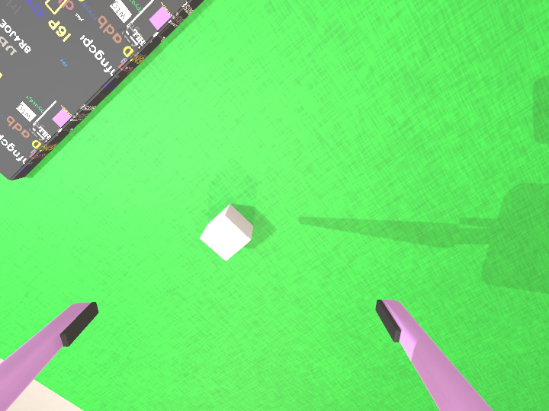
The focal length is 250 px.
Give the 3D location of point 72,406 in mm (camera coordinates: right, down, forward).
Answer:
(-1320, 1315, 1651)

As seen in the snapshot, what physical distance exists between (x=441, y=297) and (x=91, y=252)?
0.30m

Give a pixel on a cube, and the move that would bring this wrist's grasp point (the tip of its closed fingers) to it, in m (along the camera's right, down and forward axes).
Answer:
(227,233), offset (-0.019, -0.017, 0.082)

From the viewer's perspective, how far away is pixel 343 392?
0.27m

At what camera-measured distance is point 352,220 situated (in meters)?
0.20

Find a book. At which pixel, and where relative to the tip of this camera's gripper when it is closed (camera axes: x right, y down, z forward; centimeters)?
(69, 65), offset (-10.9, -11.8, 5.9)

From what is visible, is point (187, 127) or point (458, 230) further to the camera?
point (458, 230)

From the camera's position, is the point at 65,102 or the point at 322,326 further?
the point at 322,326

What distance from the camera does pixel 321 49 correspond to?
15.7cm

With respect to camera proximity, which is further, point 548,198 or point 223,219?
point 548,198

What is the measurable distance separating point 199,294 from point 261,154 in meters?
0.13

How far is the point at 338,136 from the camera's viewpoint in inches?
6.91

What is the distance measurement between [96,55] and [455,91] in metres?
0.22

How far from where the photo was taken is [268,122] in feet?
0.56

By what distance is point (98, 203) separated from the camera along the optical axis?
19.1cm

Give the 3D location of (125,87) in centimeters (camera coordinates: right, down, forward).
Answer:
(-9.6, -7.7, 16.4)

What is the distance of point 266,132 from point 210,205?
69mm

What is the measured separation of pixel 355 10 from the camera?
150 millimetres

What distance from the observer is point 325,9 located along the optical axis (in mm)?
150
